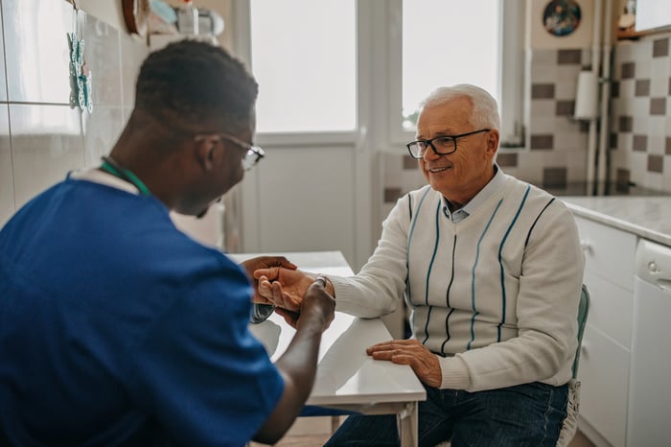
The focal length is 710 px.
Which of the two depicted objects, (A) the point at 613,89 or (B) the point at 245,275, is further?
(A) the point at 613,89

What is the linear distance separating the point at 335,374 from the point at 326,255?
97cm

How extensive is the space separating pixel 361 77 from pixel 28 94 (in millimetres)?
2326

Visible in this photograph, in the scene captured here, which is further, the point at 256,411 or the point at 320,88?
the point at 320,88

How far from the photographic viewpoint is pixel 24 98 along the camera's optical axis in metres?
1.42

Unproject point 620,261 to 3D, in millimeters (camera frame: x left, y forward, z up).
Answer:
(-973, 2428, -129)

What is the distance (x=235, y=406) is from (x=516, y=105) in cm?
304

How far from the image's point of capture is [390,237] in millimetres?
1898

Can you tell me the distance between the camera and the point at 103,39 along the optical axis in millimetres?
2168

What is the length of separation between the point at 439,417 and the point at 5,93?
1130 mm

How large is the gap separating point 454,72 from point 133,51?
1710 millimetres

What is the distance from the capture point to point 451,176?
1742 millimetres

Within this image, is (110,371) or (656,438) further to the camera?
(656,438)

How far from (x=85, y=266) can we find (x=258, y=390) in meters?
0.28

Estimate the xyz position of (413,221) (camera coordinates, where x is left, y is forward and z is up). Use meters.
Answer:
(-0.21, 1.87, 0.01)

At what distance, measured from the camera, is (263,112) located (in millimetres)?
3623

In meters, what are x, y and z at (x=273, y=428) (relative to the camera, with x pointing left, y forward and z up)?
(0.09, 1.00, -0.29)

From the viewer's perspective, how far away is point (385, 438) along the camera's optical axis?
1640 mm

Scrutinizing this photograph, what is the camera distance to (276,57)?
358 cm

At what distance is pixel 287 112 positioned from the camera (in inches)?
143

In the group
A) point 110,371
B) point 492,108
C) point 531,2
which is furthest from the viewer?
point 531,2

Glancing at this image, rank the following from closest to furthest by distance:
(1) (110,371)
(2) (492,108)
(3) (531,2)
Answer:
(1) (110,371) < (2) (492,108) < (3) (531,2)

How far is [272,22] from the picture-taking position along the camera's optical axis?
354 centimetres
